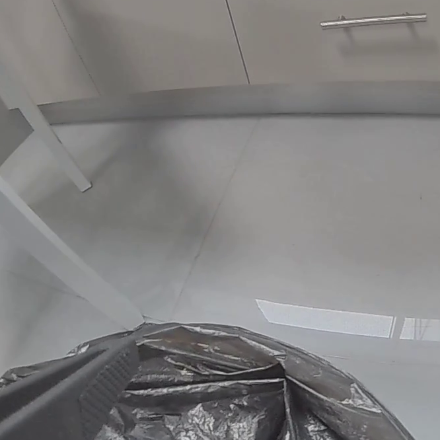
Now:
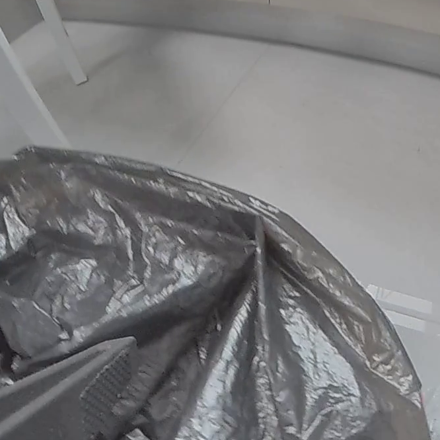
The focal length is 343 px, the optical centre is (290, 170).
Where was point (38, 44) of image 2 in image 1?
[36, 156]
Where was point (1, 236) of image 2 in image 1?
hidden
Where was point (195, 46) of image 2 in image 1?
[188, 134]
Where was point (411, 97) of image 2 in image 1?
[403, 144]
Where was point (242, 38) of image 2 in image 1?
[230, 117]
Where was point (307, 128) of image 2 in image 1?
[310, 199]
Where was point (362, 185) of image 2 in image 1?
[373, 247]
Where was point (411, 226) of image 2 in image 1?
[428, 278]
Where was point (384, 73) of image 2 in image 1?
[373, 124]
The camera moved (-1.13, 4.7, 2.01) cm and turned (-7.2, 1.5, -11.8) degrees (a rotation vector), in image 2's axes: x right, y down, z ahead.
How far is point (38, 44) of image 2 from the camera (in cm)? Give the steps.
Match in image 1: (36, 156)
Lens distortion: too large to triangulate
Depth ~ 77.1 cm
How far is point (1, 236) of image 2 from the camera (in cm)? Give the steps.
Match in image 1: hidden, so can't triangulate
Depth ~ 12.1 cm
